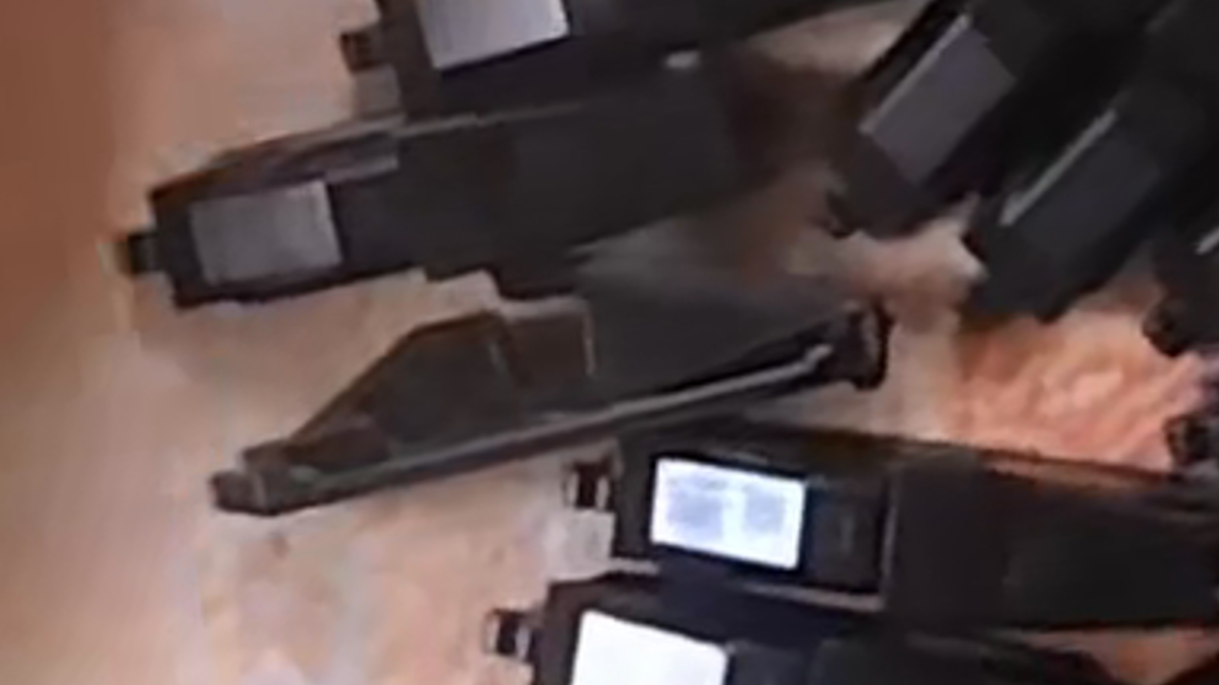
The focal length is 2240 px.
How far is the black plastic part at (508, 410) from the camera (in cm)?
27.3
